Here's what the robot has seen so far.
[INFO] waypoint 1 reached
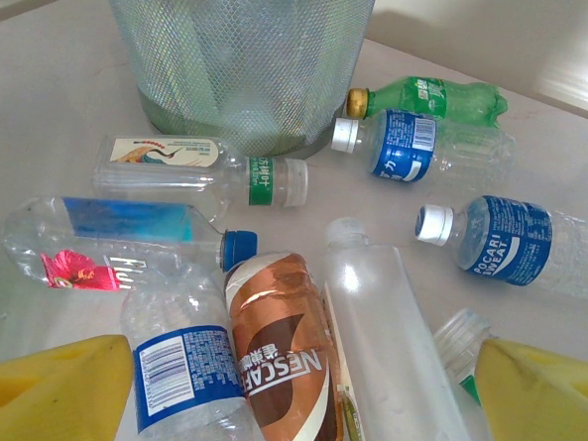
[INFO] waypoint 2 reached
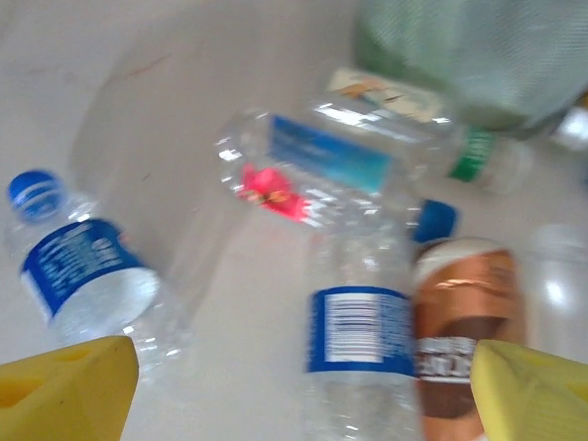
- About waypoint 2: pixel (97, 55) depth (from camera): 14 in
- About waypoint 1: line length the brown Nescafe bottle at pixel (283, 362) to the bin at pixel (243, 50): 8 in
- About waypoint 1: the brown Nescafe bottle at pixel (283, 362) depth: 8 in
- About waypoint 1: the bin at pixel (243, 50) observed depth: 11 in
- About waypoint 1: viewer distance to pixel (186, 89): 12 in
